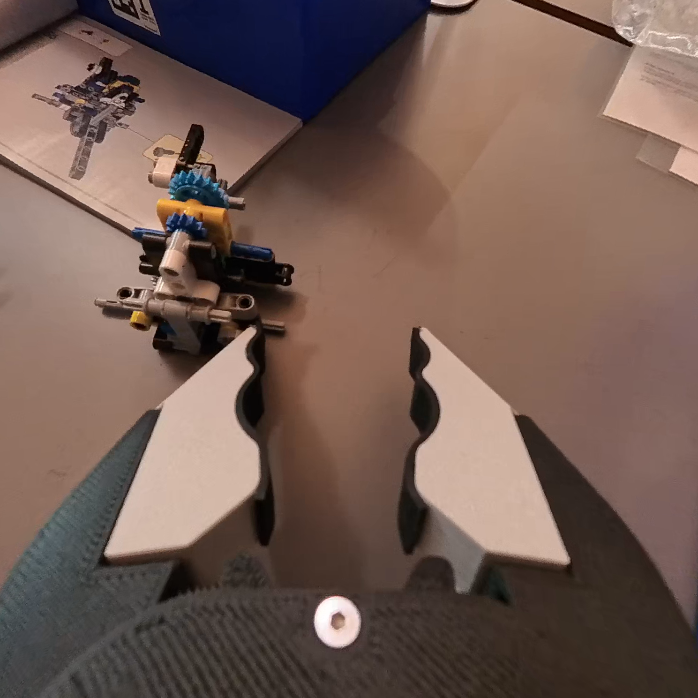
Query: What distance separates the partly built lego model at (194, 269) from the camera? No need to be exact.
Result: approximately 140 mm
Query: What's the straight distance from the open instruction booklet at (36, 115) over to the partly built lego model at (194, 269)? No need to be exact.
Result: approximately 187 mm
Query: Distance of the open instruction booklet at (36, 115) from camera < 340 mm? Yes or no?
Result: yes
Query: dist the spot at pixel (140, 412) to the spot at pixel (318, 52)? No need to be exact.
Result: approximately 214 mm
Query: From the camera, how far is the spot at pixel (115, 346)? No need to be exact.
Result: approximately 170 mm
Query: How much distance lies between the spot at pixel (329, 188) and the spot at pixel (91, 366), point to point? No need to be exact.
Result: approximately 158 mm
